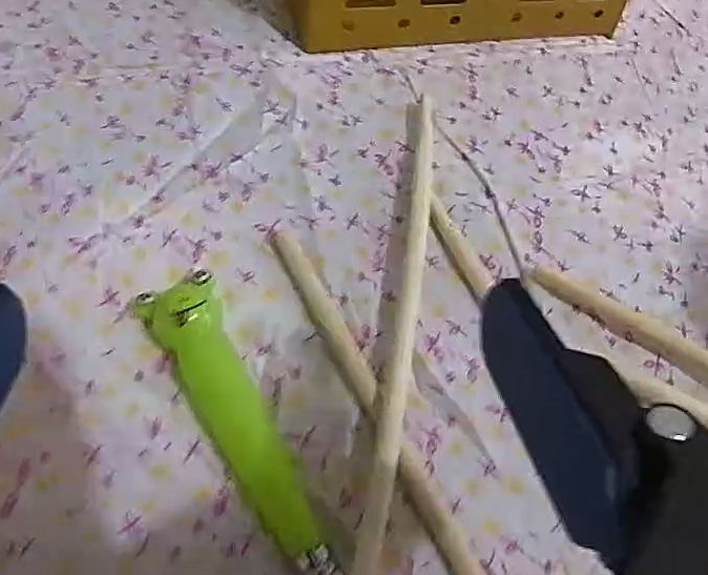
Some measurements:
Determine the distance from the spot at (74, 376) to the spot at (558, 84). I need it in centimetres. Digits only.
20.3

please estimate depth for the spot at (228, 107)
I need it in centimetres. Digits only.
21.0

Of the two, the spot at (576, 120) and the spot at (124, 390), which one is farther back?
spot at (576, 120)

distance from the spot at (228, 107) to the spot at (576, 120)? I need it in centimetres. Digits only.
13.1

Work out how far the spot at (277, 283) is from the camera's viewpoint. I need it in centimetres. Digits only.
18.4

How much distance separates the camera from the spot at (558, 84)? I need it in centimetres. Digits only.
24.2

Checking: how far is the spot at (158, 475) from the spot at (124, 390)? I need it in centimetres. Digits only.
2.5

